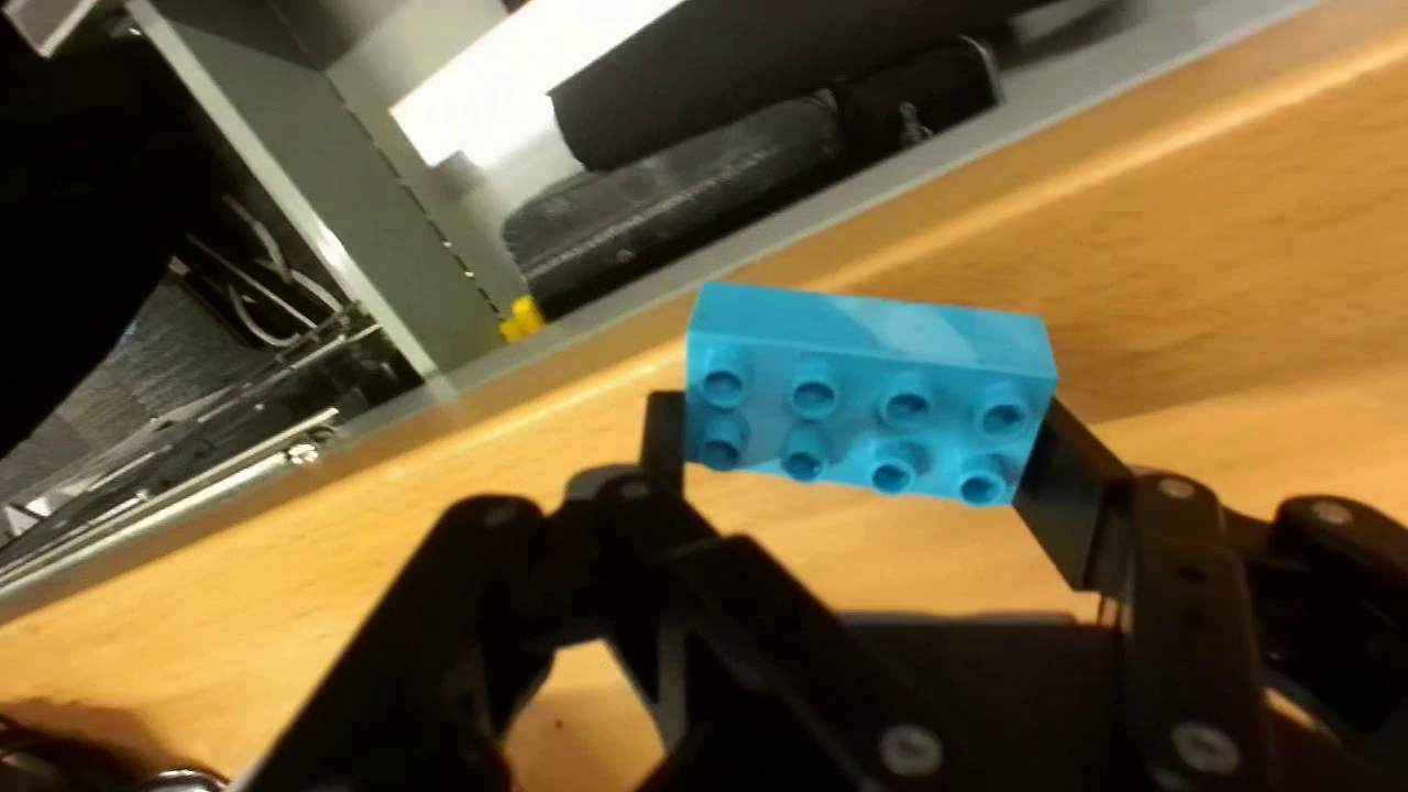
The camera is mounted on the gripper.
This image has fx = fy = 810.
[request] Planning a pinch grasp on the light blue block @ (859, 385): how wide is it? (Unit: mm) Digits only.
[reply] 35
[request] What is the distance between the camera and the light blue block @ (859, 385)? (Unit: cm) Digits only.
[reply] 14.1
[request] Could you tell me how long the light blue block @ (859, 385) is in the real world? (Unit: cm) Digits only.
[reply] 6.2
